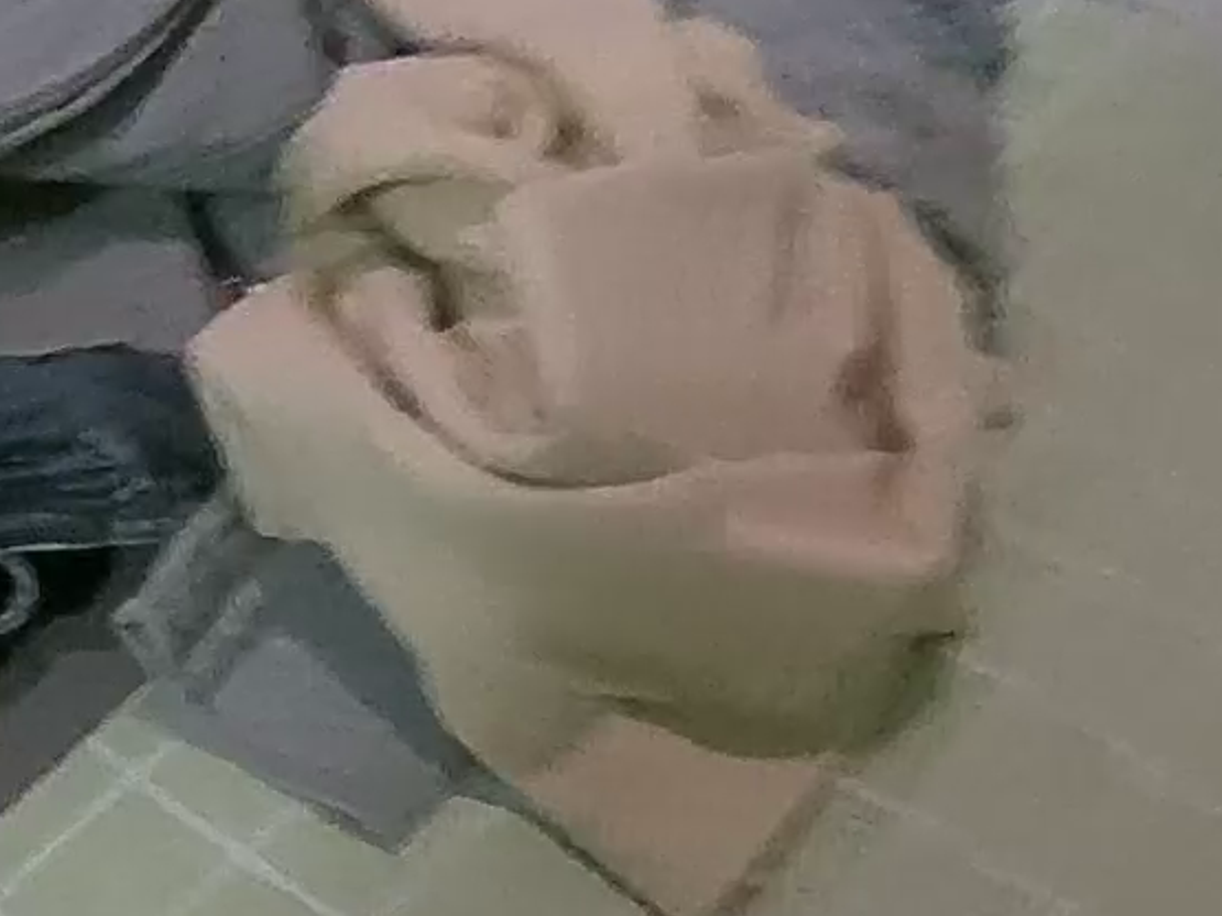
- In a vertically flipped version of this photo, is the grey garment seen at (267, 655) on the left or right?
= left
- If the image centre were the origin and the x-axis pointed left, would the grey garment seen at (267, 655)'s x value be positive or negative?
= positive
